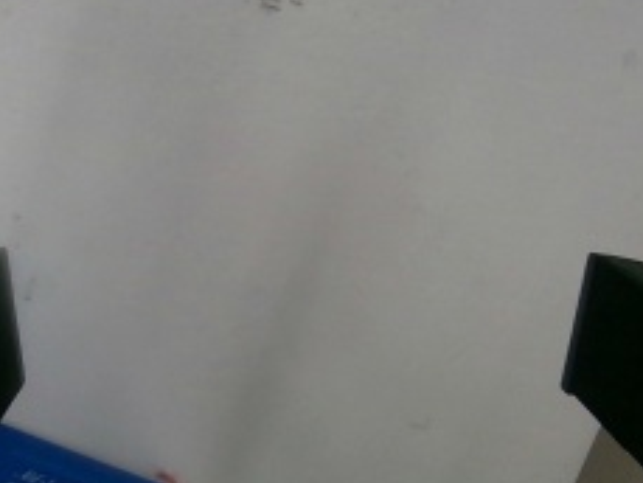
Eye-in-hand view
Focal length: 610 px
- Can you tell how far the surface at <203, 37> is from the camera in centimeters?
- approximately 21.8 centimeters
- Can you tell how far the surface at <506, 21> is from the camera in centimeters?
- approximately 22.1 centimeters
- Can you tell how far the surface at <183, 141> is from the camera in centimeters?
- approximately 22.2 centimeters
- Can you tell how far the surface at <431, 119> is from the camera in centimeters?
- approximately 22.4 centimeters
